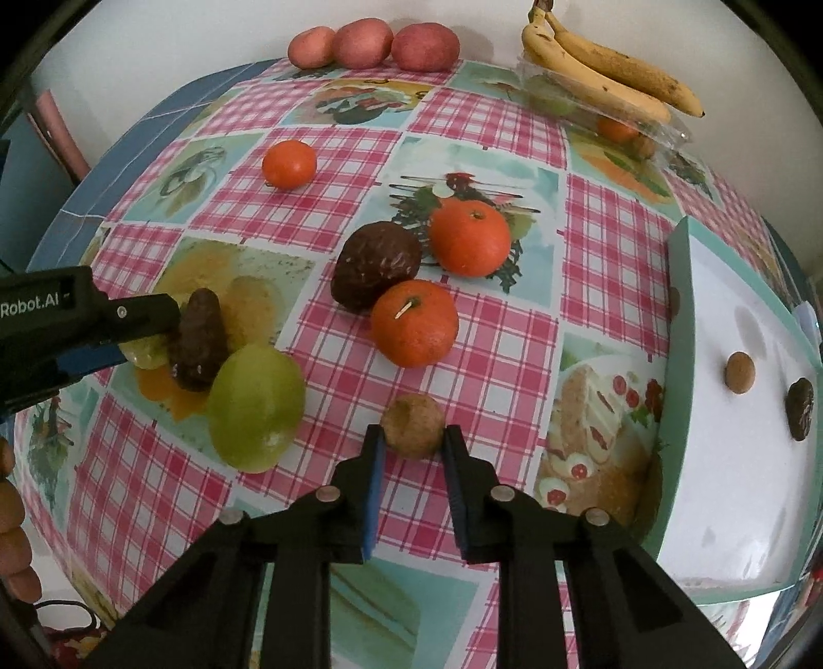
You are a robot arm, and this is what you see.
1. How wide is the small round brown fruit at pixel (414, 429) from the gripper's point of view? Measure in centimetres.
2.4 centimetres
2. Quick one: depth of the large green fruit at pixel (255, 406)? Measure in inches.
3.9 inches
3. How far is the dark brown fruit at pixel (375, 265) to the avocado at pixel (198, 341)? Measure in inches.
3.3 inches
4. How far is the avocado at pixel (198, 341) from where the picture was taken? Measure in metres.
0.113 metres
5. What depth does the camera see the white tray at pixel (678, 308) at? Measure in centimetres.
13.0 centimetres
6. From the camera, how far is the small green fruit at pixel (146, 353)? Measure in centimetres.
11.2 centimetres
